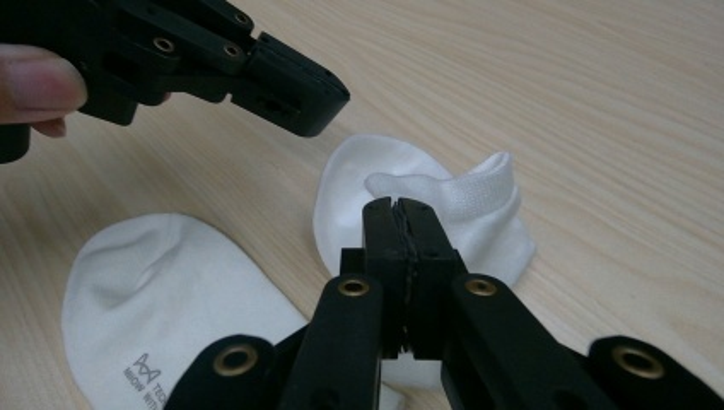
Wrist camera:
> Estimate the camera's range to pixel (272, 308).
16.3 cm
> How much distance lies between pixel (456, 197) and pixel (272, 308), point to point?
9.5 cm
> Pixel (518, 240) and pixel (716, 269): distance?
9.4 cm
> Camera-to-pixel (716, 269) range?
17.1 cm
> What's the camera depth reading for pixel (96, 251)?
18.0 cm
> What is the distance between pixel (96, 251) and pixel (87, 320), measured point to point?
3.4 cm
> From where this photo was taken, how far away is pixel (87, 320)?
16.2 cm
